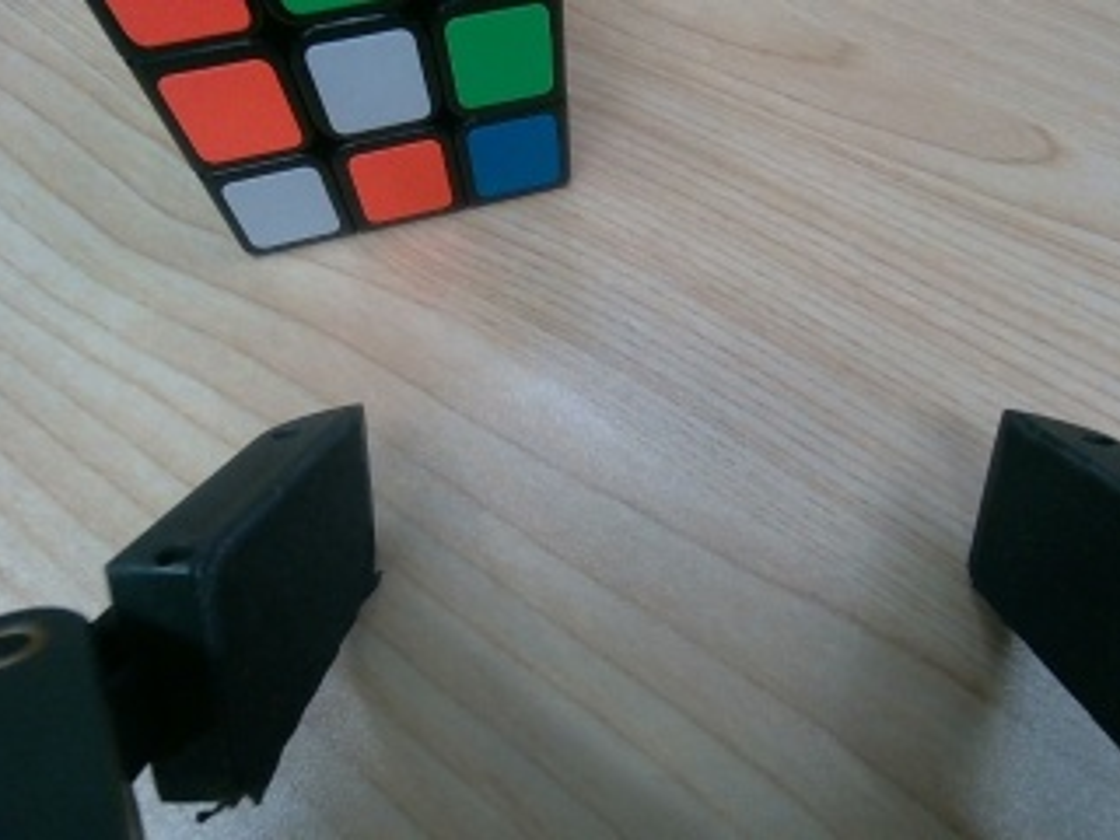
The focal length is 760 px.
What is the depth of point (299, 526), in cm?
7.1
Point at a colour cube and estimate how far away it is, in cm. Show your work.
Pixel: (365, 113)
Endpoints: (169, 126), (565, 126)
Size in pixels = 565 − 169 = 396 px
Physical size ≈ 5.5 cm
Depth = focal length × physical size / size in pixels = 760 × 5.5 / 396 = 10.6 cm
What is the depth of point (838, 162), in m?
0.135
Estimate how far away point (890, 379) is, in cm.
11.4
